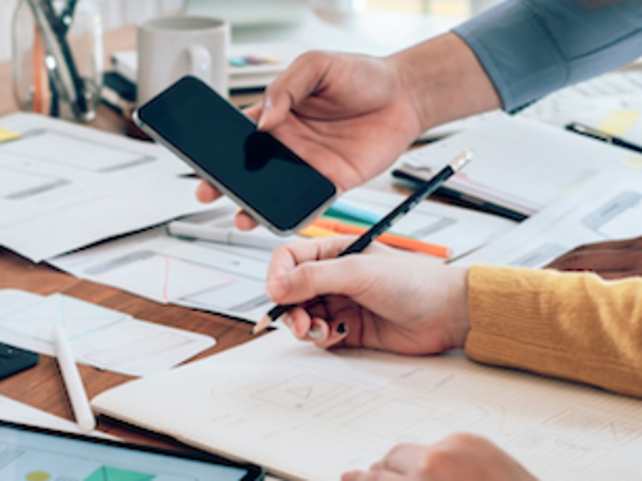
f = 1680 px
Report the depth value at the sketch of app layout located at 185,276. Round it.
106 cm
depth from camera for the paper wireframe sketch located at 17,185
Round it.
120 cm
